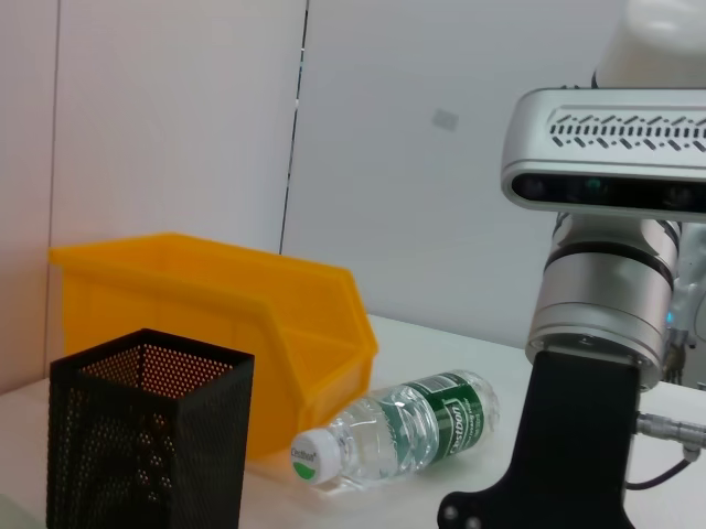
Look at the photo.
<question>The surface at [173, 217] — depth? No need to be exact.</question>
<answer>The surface at [173, 217] has a depth from the camera of 0.69 metres.</answer>
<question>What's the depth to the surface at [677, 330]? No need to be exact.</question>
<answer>The surface at [677, 330] lies at roughly 2.22 metres from the camera.</answer>
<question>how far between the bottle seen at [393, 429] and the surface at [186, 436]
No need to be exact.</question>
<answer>From the bottle seen at [393, 429] to the surface at [186, 436] it is 0.17 metres.</answer>
